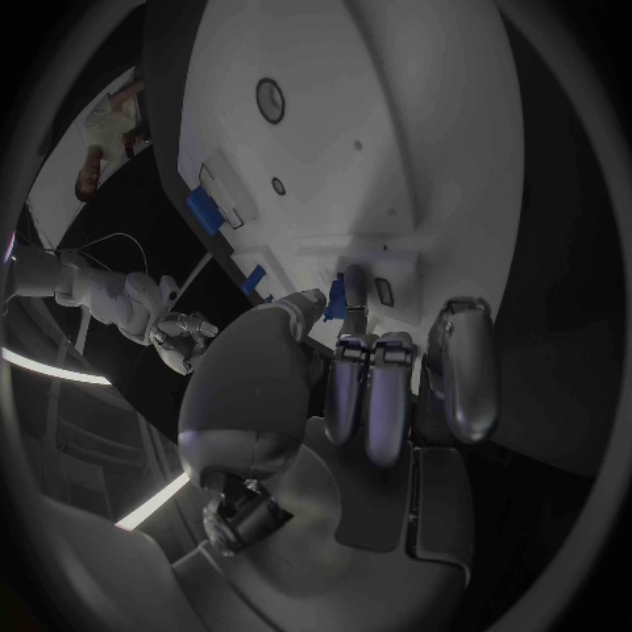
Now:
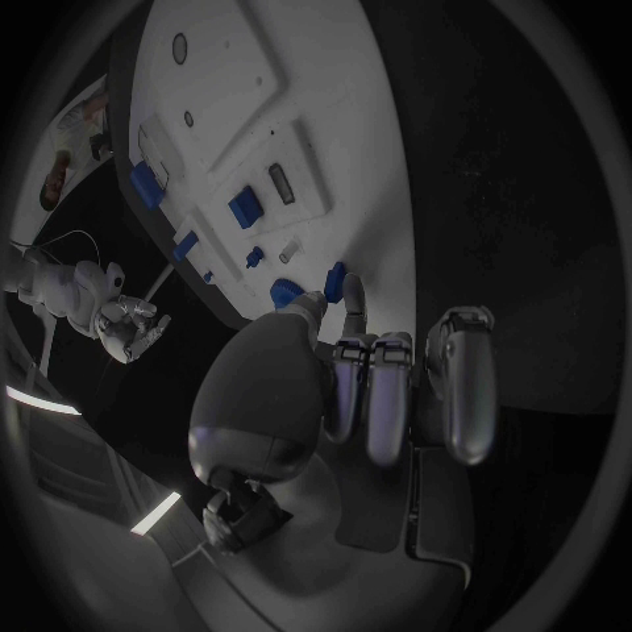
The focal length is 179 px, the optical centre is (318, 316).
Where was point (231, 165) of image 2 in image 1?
[324, 241]
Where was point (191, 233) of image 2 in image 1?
[258, 267]
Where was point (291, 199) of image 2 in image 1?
[392, 305]
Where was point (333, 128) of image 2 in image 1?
[449, 276]
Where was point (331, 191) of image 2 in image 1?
[427, 309]
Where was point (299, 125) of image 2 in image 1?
[419, 260]
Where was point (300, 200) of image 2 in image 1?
[401, 311]
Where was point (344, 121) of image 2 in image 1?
[460, 277]
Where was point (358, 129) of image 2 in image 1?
[469, 288]
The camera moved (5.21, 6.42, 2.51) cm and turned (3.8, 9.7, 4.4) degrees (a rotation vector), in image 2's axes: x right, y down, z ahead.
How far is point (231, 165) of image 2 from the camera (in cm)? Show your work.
Match in image 1: (324, 241)
Lens distortion: too large to triangulate
Depth: about 12.3 cm
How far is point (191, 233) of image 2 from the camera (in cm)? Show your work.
Match in image 1: (258, 267)
Lens distortion: too large to triangulate
Depth: about 20.7 cm
